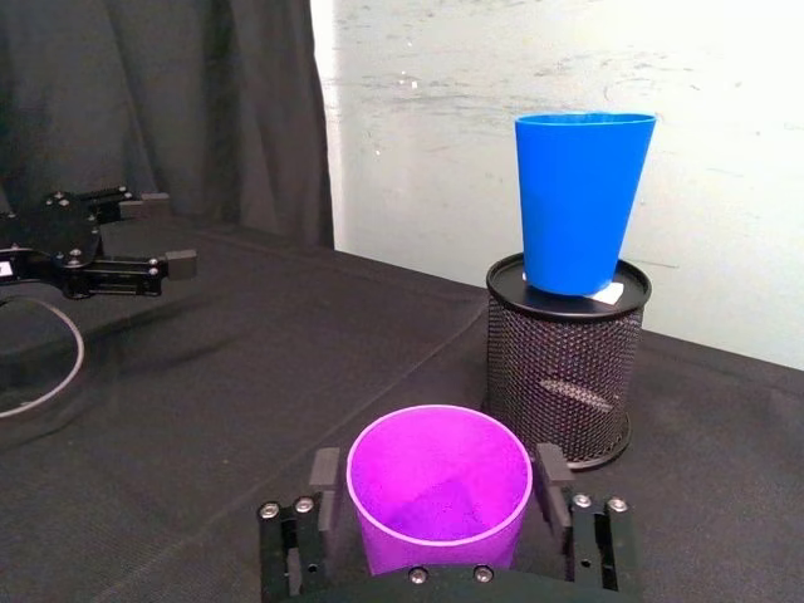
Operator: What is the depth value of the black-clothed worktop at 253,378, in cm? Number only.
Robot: 36.5
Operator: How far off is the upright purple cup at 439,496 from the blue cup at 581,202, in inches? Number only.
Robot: 5.4
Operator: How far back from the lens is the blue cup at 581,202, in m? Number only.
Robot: 0.218
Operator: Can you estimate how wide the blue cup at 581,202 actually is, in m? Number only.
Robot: 0.051
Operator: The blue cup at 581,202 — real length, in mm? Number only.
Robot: 96
